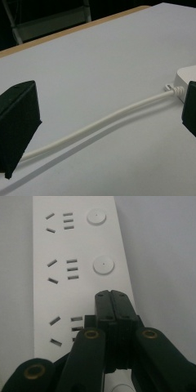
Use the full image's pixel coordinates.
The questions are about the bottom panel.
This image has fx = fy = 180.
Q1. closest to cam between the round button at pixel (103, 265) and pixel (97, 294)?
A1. Of the two, the round button at pixel (103, 265) and pixel (97, 294), the one nearest the camera is pixel (97, 294).

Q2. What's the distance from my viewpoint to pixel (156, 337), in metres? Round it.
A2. Pixel (156, 337) has a depth from the camera of 0.07 metres.

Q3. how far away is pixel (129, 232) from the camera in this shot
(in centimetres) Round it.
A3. Pixel (129, 232) lies at roughly 17 centimetres from the camera.

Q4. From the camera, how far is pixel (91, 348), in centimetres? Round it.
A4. The distance between the lens and pixel (91, 348) is 6 centimetres.

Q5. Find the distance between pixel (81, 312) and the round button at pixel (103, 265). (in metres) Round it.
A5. Pixel (81, 312) and the round button at pixel (103, 265) are 0.04 metres apart.

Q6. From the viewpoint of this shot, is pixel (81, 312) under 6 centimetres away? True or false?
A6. False.

